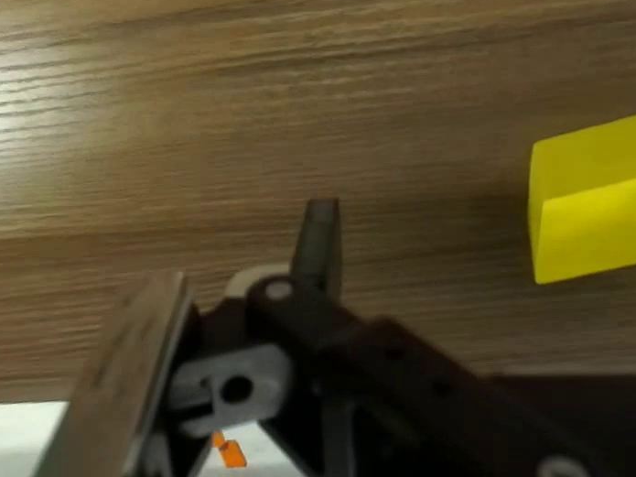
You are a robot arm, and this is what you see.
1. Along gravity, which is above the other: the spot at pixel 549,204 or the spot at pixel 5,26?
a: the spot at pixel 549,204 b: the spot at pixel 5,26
a
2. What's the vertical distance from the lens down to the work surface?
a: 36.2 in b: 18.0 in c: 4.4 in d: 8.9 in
d
